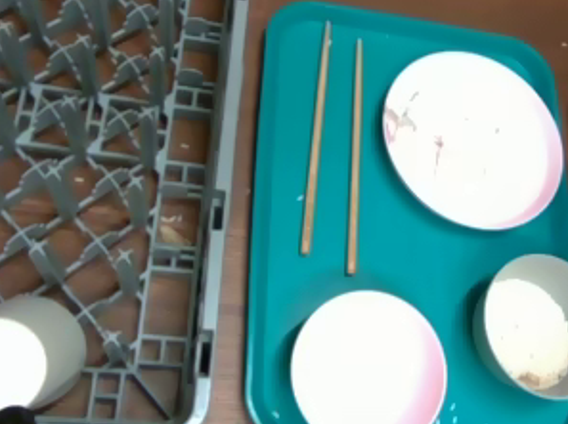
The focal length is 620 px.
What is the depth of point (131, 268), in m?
0.421
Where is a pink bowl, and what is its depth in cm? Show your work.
Position in the image: (368, 365)
Endpoints: (291, 373), (446, 373)
Size in pixels = 446 - 291 = 155 px
Real size ≈ 11.8 cm
Distance from the camera = focal length * real size / size in pixels = 620 * 11.8 / 155 = 47.2 cm
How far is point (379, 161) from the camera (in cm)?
57.4
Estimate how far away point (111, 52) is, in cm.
52.6
